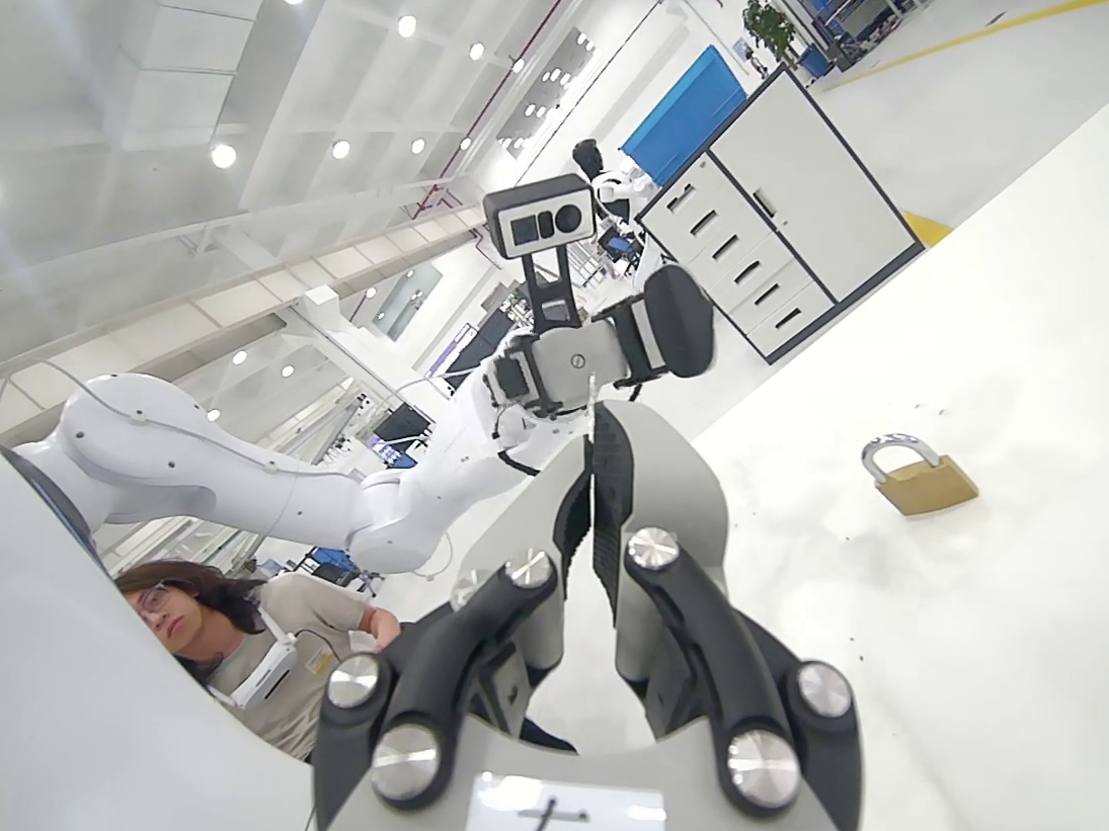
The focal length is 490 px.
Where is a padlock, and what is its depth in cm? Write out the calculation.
Pixel: (917, 477)
Edge pixels: (890, 502), (937, 453)
Size in pixels = sqrt((937 - 890)^2 + (502 - 453)^2) = 68 px
True size ≈ 4.1 cm
Depth = focal length * true size / size in pixels = 490 * 4.1 / 68 = 29.5 cm
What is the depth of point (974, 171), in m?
1.786
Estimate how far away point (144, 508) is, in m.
0.453
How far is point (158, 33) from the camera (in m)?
2.550
